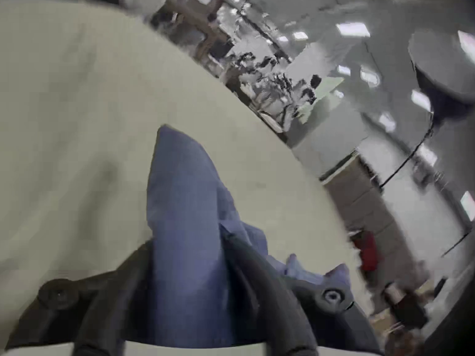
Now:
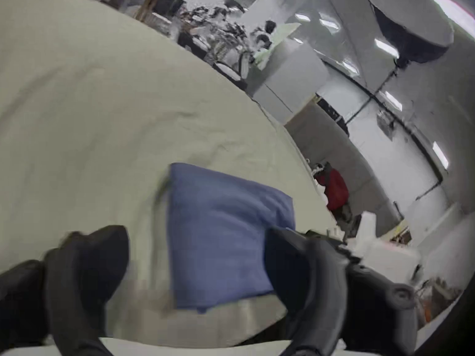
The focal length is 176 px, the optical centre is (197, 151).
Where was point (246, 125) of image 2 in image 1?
[297, 189]
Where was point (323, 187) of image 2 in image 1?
[358, 250]
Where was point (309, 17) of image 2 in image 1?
[351, 71]
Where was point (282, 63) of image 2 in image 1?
[323, 119]
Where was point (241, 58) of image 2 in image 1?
[285, 110]
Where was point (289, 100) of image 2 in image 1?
[328, 156]
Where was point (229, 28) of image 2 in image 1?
[276, 79]
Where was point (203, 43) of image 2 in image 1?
[249, 90]
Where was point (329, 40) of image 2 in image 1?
[368, 95]
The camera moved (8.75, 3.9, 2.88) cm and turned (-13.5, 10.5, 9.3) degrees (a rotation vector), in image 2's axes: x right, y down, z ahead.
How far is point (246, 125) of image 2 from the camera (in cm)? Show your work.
In image 1: (297, 189)
Lens distortion: too large to triangulate
Depth ≈ 61.6 cm
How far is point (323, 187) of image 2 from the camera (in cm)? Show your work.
In image 1: (358, 250)
Lens distortion: too large to triangulate
Depth ≈ 79.2 cm
